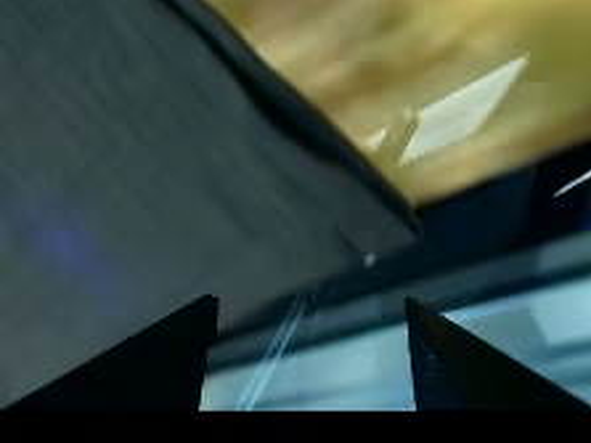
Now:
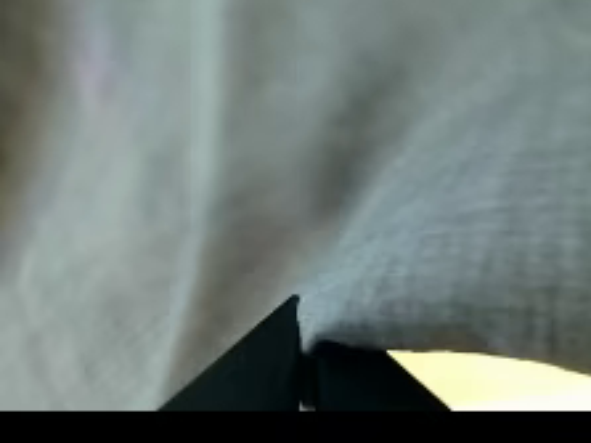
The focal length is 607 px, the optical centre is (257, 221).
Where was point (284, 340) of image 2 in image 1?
on the gripper
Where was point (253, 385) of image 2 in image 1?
on the gripper
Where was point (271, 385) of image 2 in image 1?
on the gripper
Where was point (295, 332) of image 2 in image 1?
on the gripper
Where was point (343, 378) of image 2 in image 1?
on the gripper
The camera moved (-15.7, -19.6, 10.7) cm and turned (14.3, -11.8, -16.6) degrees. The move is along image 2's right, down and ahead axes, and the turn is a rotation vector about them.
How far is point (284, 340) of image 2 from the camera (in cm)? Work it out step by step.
Same point in image 1: it moves with the camera, so can't triangulate
Estimated depth ≈ 13.3 cm
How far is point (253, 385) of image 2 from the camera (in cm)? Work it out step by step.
Same point in image 1: it moves with the camera, so can't triangulate
Estimated depth ≈ 11.1 cm
